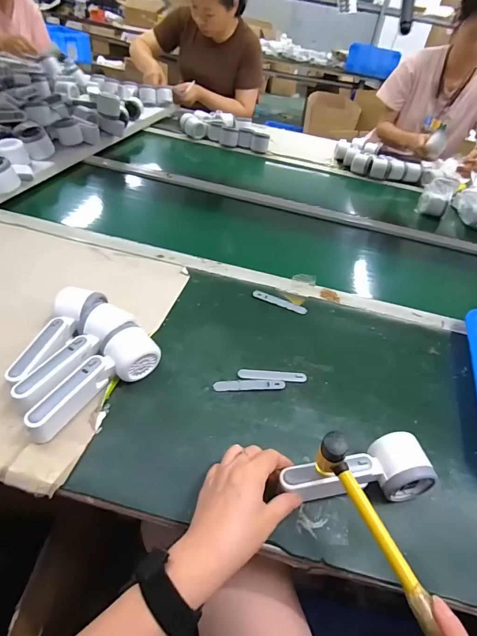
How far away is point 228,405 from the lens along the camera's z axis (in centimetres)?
47.8

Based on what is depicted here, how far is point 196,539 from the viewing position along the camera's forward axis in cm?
30.9

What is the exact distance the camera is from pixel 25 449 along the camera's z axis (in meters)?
0.409

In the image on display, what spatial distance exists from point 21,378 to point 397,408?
471 mm

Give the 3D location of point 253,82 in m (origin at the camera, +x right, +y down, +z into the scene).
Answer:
(0.064, -0.957, 1.473)

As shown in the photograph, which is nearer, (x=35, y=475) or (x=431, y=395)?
(x=35, y=475)

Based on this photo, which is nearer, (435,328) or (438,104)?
(435,328)

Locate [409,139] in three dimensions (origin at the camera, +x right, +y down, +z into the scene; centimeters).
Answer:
(65.6, -68.3, 136.6)

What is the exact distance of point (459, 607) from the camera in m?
0.338

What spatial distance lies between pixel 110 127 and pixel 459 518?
3.878ft

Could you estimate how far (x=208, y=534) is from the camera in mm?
309

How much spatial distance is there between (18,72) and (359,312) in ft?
3.602

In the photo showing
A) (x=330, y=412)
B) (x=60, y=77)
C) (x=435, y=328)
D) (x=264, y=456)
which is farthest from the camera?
(x=60, y=77)

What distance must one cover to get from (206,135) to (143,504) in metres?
1.176

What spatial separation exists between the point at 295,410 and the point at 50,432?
0.286m

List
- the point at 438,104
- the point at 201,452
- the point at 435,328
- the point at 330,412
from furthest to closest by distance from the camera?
the point at 438,104, the point at 435,328, the point at 330,412, the point at 201,452

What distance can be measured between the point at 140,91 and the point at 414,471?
1.445m

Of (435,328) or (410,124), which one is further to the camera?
(410,124)

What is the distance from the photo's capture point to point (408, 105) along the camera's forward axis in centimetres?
141.6

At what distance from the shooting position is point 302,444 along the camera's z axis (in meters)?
0.449

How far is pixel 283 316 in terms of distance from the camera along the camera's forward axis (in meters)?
0.607

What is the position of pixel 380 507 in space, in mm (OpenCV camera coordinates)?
(154, 205, 397)

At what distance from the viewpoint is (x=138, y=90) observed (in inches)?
51.53
